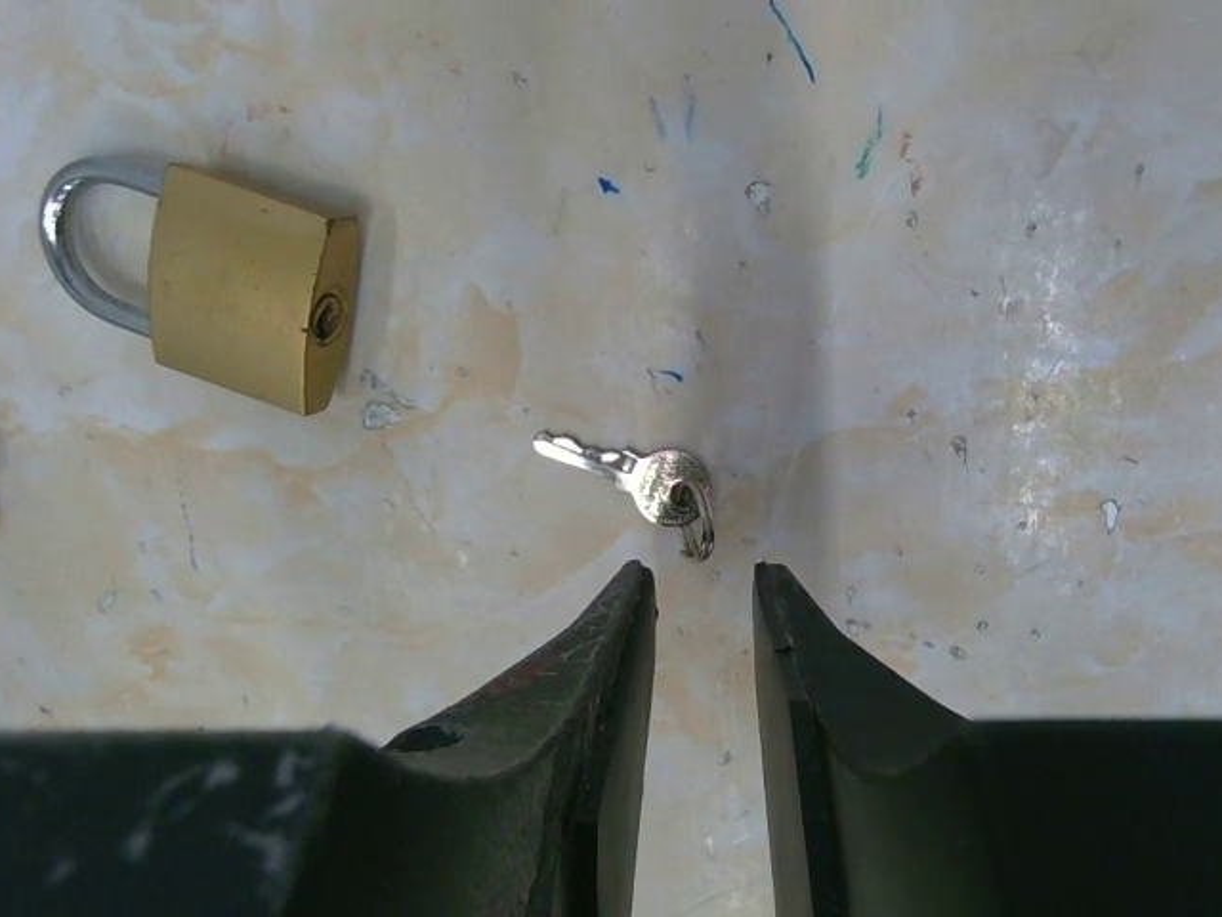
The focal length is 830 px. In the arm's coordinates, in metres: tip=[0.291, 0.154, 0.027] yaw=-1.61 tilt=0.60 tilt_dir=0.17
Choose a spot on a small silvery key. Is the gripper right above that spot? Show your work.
Small silvery key: at (665, 478)
Where the gripper would land: (718, 550)
Gap right in the image: about -0.010 m
Gap up in the image: about 0.015 m
Image right, in the arm's axes = (cos(yaw), sin(yaw)) = (cos(-1.61), sin(-1.61)) = (-0.039, -0.999)
Image up, in the arm's axes = (-sin(yaw), cos(yaw)) = (0.999, -0.039)
Move = gap right * image right + gap up * image up = -0.010 * (-0.039, -0.999) + 0.015 * (0.999, -0.039) = (0.015, 0.009) m
Goal = tip + move = (0.291, 0.154) + (0.015, 0.009) = (0.306, 0.163) m
Distance to move = sqrt(0.015^2 + 0.009^2) = 0.017 m
Lined up (within 0.02 m)? 0.017 < 0.02, so yes
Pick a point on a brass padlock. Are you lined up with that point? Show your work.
Brass padlock: at (243, 323)
Where the gripper would land: (718, 550)
Gap right in the image: about -0.082 m
Gap up in the image: about 0.045 m
Image right, in the arm's axes = (cos(yaw), sin(yaw)) = (cos(-1.61), sin(-1.61)) = (-0.039, -0.999)
Image up, in the arm's axes = (-sin(yaw), cos(yaw)) = (0.999, -0.039)
Move = gap right * image right + gap up * image up = -0.082 * (-0.039, -0.999) + 0.045 * (0.999, -0.039) = (0.048, 0.080) m
Goal = tip + move = (0.291, 0.154) + (0.048, 0.080) = (0.339, 0.234) m
Distance to move = sqrt(0.048^2 + 0.080^2) = 0.093 m
Lined up (within 0.02 m)? 0.093 >= 0.02, so no
